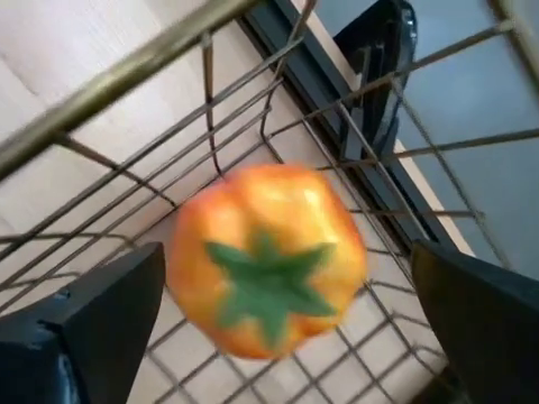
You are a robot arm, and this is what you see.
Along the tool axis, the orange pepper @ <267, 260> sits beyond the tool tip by 6 millimeters.
